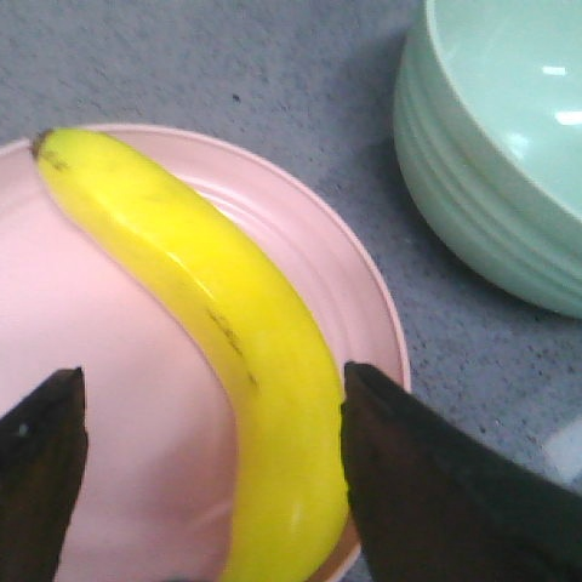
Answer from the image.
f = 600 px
**What is the remaining forward travel for the fingers to reach the bowl at (497, 96)?
(A) 23.5 centimeters
(B) 39.5 centimeters**
A

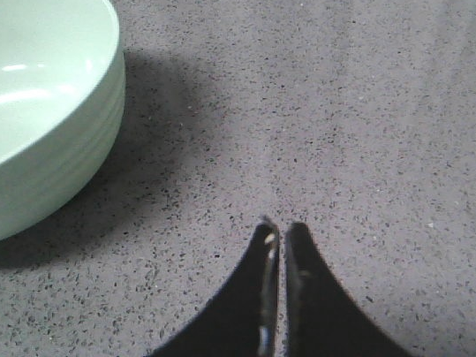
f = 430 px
**What is the remaining forward travel for the fingers to reach the bowl at (58, 52)?
(A) 37.7 centimeters
(B) 23.0 centimeters
(C) 61.6 centimeters**
B

